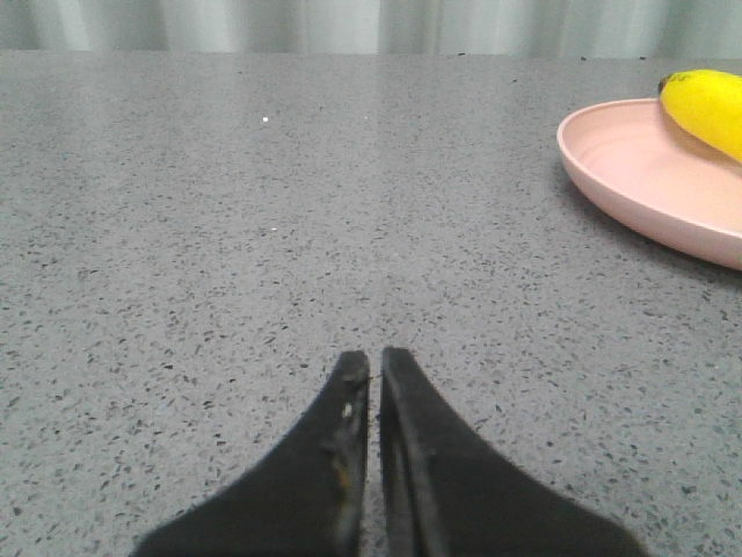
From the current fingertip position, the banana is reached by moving 19.7 cm to the right, 3.9 cm up and 24.9 cm forward.
